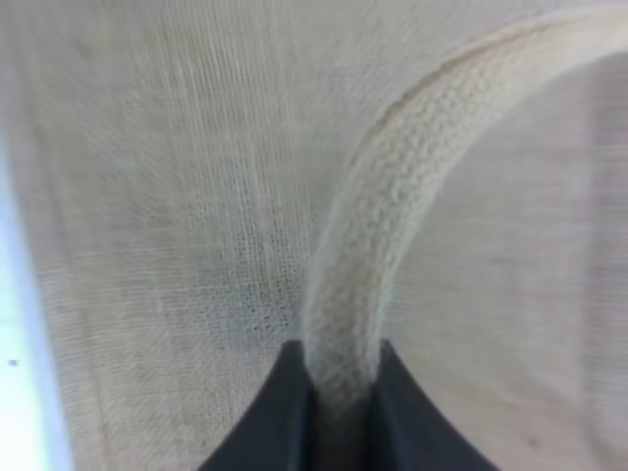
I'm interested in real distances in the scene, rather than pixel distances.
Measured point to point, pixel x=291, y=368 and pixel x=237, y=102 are 79 mm apart.
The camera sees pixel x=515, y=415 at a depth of 176 mm.
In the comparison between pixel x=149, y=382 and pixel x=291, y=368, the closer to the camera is pixel x=291, y=368.
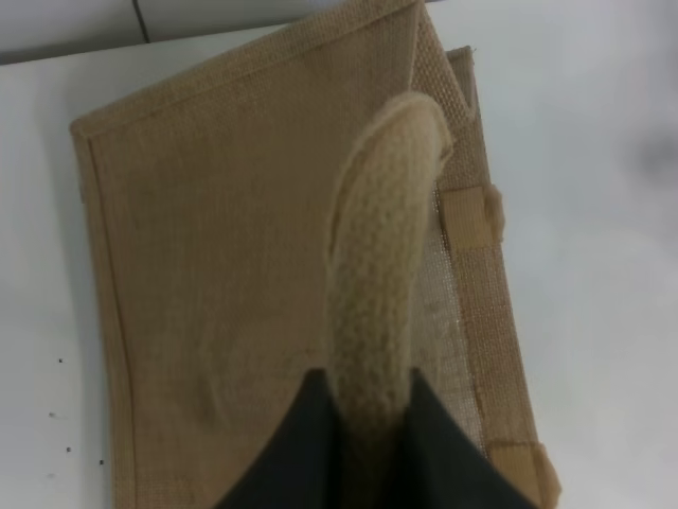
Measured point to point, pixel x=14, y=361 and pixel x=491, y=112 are 293 mm apart.
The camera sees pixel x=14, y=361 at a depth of 358 mm.
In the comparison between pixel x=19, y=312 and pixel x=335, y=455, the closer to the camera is pixel x=335, y=455.
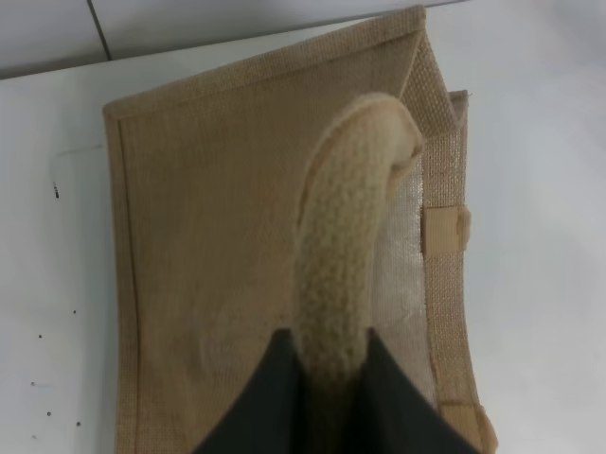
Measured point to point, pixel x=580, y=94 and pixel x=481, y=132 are 75 mm apart.
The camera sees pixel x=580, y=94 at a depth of 376 mm.
